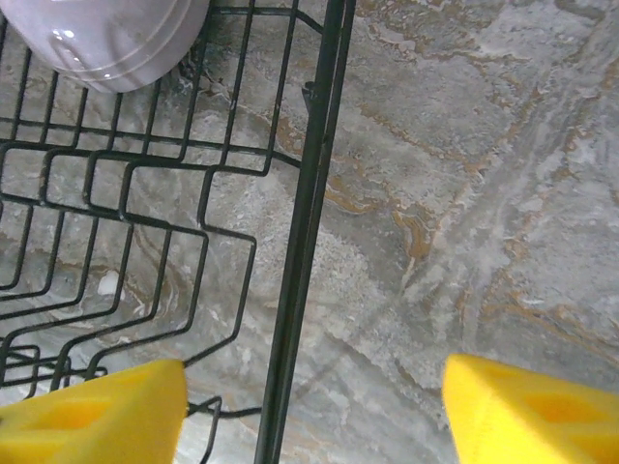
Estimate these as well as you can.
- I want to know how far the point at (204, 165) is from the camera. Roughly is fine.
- 9 inches
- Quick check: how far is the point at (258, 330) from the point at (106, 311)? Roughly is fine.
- 4 inches
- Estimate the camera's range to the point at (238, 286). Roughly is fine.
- 9 inches
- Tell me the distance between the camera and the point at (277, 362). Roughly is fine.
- 4 inches
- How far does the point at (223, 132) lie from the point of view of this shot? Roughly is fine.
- 9 inches
